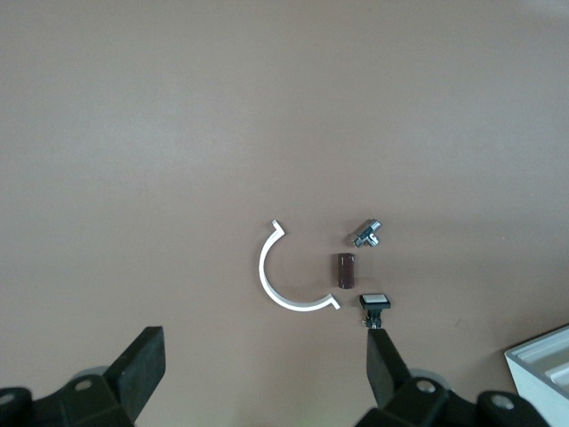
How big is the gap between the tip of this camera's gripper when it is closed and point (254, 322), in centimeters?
51.1

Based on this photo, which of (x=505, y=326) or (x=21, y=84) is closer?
(x=21, y=84)

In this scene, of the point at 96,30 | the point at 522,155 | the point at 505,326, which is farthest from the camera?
the point at 505,326

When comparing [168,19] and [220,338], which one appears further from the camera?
[220,338]

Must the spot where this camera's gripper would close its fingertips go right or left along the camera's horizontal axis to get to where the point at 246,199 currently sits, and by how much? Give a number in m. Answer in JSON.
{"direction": "left", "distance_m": 0.063}

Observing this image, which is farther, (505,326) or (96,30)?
(505,326)

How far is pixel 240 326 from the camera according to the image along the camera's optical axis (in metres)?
0.653

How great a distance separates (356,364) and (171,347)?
36.1 cm

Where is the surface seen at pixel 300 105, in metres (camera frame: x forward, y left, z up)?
(0.606, -0.024, 0.197)

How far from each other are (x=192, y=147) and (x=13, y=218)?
1.137 ft

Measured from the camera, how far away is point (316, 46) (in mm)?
594

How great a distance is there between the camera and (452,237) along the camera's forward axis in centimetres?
64.8

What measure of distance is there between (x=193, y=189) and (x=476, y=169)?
51.9 centimetres

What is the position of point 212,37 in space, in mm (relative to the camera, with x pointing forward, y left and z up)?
(585, 129, 307)

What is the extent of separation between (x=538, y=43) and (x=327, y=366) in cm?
70.6

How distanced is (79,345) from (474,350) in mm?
766

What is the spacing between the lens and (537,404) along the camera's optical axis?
2.035 feet

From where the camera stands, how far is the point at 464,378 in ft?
2.250

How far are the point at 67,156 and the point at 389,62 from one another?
1.940ft

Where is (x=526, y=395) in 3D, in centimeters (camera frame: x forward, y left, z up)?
(64.3, -45.0, -33.5)

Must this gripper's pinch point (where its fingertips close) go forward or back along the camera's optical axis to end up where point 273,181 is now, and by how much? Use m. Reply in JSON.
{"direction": "forward", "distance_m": 0.457}

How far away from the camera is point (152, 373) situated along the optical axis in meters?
0.140

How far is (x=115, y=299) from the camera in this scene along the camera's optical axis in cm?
63.8

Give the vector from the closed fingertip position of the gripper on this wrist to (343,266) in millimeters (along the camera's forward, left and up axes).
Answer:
(464, -113, -27)

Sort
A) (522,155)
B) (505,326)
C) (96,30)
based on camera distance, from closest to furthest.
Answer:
(96,30), (522,155), (505,326)

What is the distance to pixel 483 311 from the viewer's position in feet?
2.196

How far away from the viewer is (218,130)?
606 millimetres
